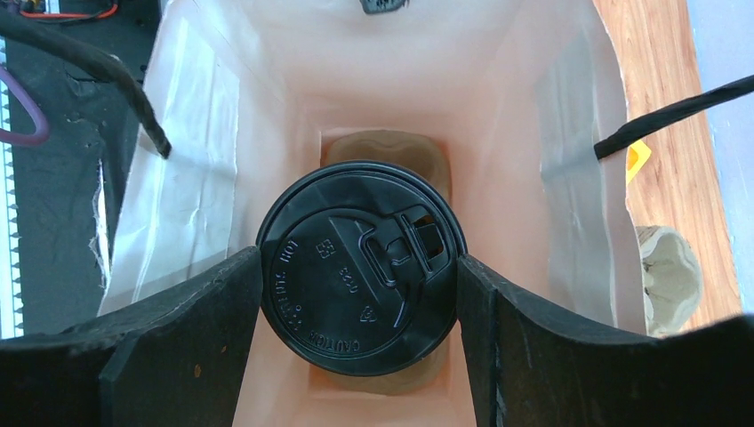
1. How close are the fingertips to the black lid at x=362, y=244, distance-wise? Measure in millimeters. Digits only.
8
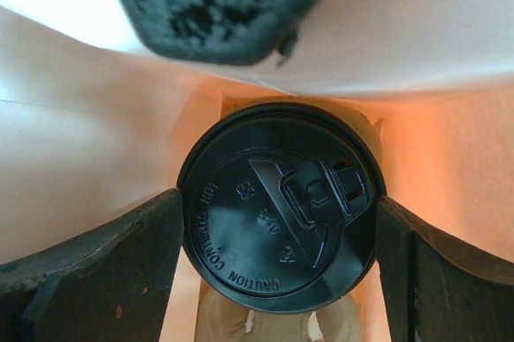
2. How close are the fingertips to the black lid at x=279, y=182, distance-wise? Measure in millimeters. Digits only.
10
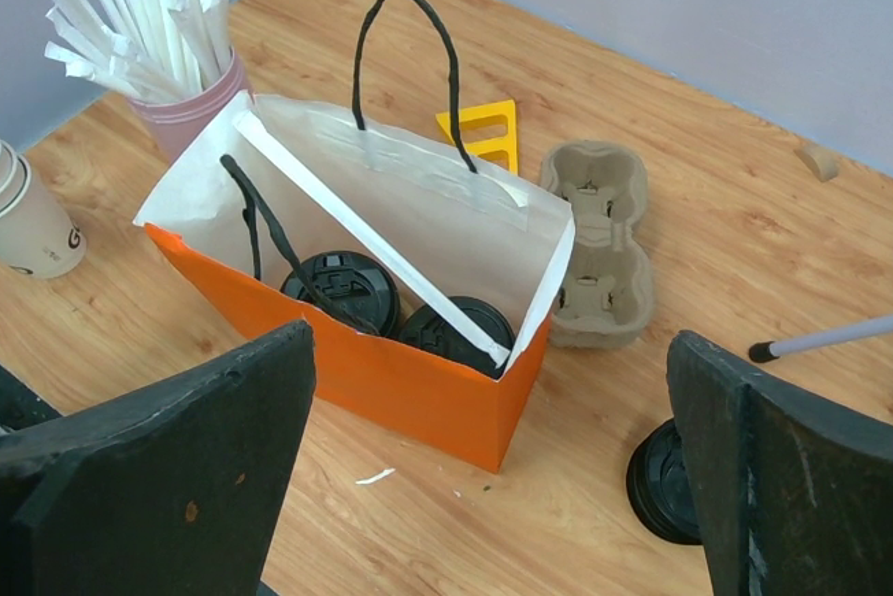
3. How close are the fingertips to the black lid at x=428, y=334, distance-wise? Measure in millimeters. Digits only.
286
